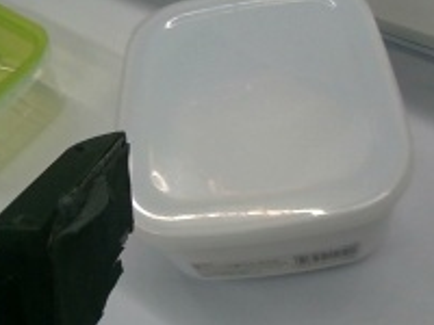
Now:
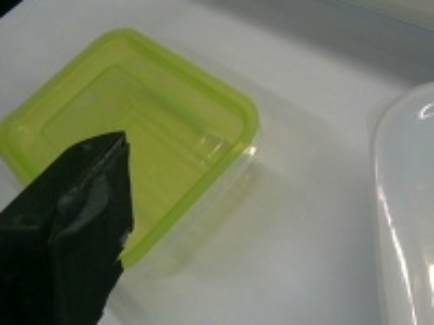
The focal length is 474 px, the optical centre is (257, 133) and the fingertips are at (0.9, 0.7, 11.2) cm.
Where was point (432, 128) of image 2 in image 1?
[176, 35]
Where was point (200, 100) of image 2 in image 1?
out of view
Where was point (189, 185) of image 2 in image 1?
out of view
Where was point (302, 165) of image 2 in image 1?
[103, 95]
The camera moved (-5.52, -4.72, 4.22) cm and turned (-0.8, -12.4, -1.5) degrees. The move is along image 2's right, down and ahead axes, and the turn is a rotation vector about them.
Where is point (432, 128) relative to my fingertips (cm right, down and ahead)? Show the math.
Same point in image 1: (176, 35)
Lens distortion: small
Without the rotation = (176, 35) rotated by (0.8, 12.4, 1.5) degrees = (282, 29)
Shift in x = 282 - 432 = -150 px
Pixels from centre = 282 - 257 = 25 px
Depth = (focal length * move right - pixels from centre * move ahead) / shift = (474 * (-5.52) - 25 * 4.22) / (-150) = (-2616.48 - 105.5) / (-150) = -2721.98 / (-150) = 18.1 cm
Right of the camera = (x - centre x) * depth / focal length = (432 - 257) * 18.1 / 474 = 6.7 cm
Down from the camera = (y - centre y) * depth / focal length = (128 - 133) * 18.1 / 474 = -0.2 cm
Offset = (right, down, depth) - fingertips = (6.7, -0.2, 18.1) - (0.9, 0.7, 11.2) = (5.8, -0.9, 6.9) cm
Is that point where the fingertips would close? no
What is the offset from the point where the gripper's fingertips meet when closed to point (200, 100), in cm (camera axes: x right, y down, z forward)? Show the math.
Same point in image 1: out of view, so can't triangulate
Depth by eye: about 25.5 cm
Right of the camera = (x - centre x) * depth / focal length = (200 - 257) * 25.5 / 474 = -3.1 cm
Down from the camera = (y - centre y) * depth / focal length = (100 - 133) * 25.5 / 474 = -1.8 cm
Offset = (right, down, depth) - fingertips = (-3.1, -1.8, 25.5) - (0.9, 0.7, 11.2) = (-4.0, -2.5, 14.3) cm
Is that point where the fingertips would close? no
